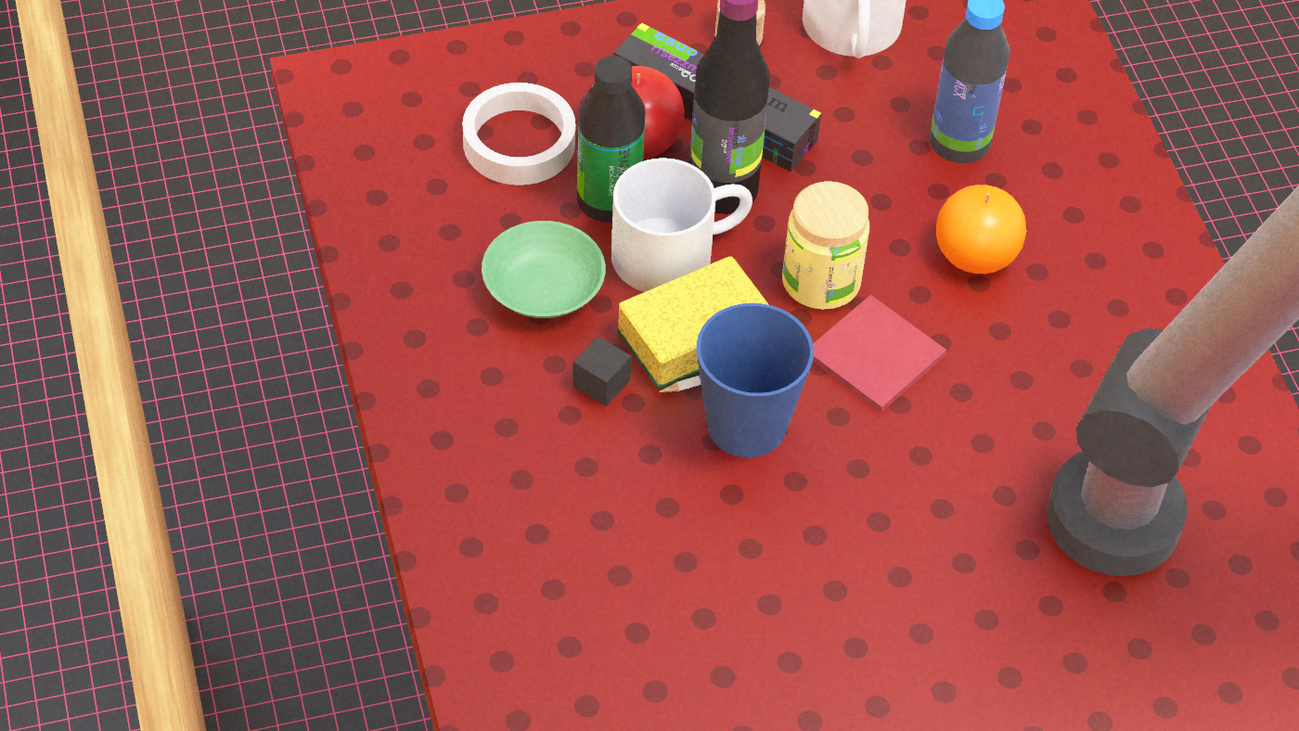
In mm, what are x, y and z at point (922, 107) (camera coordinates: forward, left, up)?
(2278, -238, 226)

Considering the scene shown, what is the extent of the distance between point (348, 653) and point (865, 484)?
1.045 m

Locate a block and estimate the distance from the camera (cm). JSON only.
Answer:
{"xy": [601, 371], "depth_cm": 204.9}

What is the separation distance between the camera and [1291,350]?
10.588 feet

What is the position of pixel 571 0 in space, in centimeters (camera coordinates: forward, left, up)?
(355.1, 10.7, 49.7)

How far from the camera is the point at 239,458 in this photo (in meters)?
3.074

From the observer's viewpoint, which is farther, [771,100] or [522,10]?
[522,10]

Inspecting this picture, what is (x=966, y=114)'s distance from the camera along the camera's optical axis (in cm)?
219.1

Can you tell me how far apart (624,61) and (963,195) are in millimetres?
299

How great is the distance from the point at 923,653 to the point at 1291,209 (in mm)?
464

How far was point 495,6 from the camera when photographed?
3540 millimetres

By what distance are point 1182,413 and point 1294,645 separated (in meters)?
0.235

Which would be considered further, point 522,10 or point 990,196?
point 522,10

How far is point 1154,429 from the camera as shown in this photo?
1.846 m

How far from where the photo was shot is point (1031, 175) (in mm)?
2234

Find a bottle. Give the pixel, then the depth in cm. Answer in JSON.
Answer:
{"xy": [731, 104], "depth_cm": 208.8}

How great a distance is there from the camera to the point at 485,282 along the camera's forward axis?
2.109 meters

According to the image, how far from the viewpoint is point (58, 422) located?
309.6 centimetres

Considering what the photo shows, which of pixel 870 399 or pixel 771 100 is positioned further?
pixel 771 100
